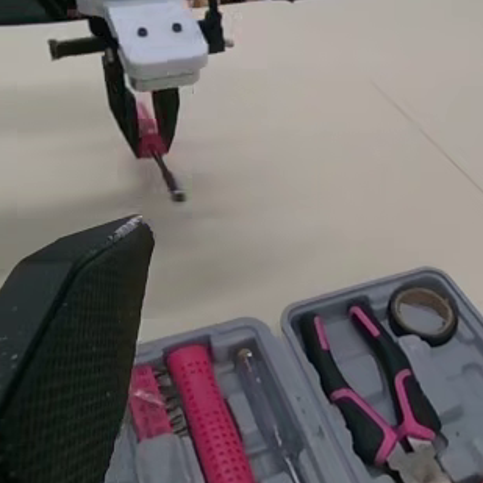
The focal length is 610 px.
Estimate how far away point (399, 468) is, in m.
0.304
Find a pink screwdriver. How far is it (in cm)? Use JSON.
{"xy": [214, 435], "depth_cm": 30.8}
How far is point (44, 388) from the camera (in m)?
0.062
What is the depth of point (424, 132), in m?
0.587
